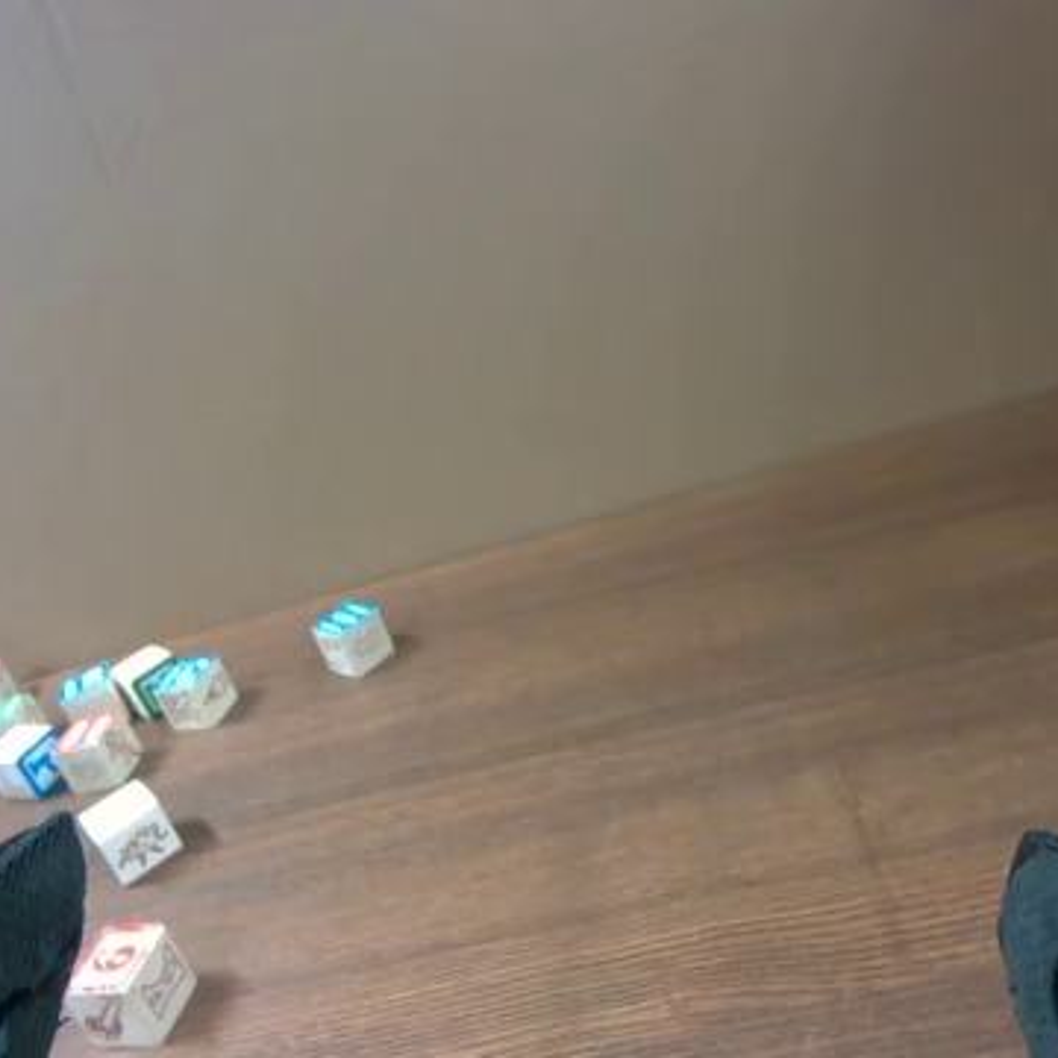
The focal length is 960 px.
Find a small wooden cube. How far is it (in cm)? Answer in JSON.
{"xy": [124, 821], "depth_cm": 43.0}
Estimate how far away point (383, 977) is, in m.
0.344
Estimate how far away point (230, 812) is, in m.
0.462
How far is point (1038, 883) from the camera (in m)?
0.088
